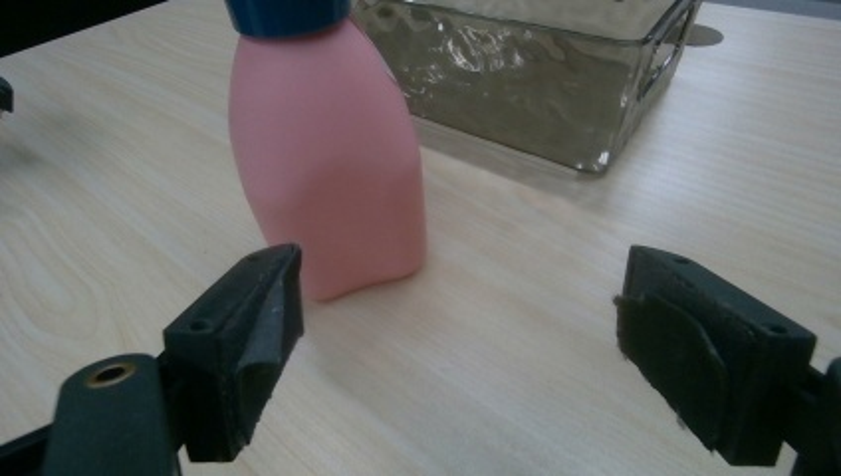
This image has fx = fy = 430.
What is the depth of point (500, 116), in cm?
25.5
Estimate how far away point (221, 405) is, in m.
0.07
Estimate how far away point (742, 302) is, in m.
0.07
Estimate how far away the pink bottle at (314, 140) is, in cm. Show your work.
Physical span: about 6.3 cm
Edges: (236, 160), (409, 117)
Span in the image = sqrt((409 - 236)^2 + (160 - 117)^2) = 178 px
Depth = focal length * physical span / span in the image = 430 * 6.3 / 178 = 15.2 cm
